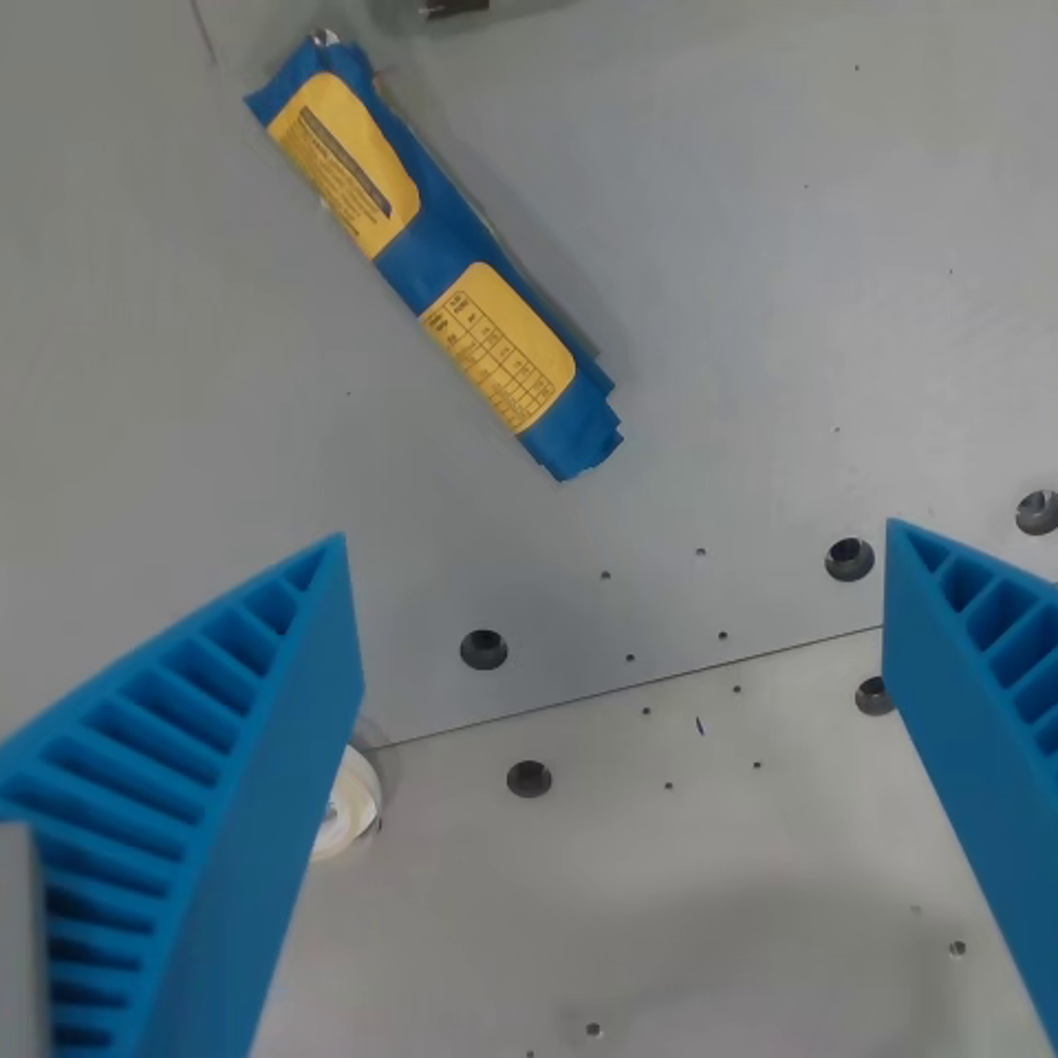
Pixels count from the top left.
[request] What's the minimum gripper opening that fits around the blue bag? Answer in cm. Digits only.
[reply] 3.6
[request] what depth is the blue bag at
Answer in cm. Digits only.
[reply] 40.6
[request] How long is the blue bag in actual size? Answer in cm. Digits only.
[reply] 15.2
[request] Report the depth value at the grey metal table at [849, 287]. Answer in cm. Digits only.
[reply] 44.6
